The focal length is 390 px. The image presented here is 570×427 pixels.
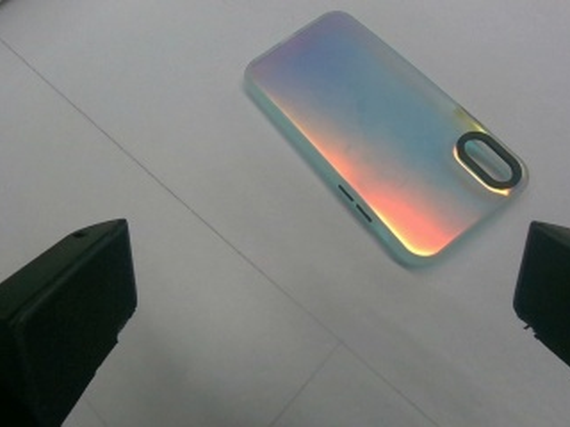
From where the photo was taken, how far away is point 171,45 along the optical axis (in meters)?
0.245

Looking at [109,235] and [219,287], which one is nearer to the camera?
[109,235]

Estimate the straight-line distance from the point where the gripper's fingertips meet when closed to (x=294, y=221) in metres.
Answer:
0.078

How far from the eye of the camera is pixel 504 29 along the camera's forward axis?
22.1cm

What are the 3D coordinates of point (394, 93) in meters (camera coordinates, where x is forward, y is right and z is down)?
(0.212, 0.060, -0.066)

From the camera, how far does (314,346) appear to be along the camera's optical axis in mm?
167

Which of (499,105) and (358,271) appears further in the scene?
(499,105)

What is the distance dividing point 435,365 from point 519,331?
3.8cm

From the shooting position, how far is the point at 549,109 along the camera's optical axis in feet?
0.648

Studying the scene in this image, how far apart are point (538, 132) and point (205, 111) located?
0.580ft

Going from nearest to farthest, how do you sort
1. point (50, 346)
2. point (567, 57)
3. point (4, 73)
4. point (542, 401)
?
point (50, 346)
point (542, 401)
point (567, 57)
point (4, 73)

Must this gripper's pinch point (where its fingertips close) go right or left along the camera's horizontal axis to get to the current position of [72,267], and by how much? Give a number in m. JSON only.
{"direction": "left", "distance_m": 0.048}

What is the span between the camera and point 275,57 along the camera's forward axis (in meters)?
0.231

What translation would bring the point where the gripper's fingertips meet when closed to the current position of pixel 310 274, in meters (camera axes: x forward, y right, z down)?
(0.066, 0.002, 0.022)

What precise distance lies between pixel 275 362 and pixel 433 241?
0.090 metres

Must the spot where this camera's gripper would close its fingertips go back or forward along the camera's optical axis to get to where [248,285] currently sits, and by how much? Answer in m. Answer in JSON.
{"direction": "forward", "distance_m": 0.068}

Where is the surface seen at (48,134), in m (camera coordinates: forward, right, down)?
(0.228, -0.139, -0.047)

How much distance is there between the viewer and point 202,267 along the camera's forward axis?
0.186 meters

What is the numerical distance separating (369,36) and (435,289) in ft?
0.499

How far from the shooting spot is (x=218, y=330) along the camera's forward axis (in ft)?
0.571

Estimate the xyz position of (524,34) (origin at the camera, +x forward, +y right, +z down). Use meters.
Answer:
(0.217, 0.136, -0.102)

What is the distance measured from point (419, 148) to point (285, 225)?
0.259 ft

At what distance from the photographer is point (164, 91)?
0.231 m

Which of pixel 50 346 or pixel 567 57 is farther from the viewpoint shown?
pixel 567 57

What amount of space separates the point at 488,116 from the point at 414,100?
0.039 meters

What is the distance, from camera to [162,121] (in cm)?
22.3

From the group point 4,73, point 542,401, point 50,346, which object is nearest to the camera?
point 50,346
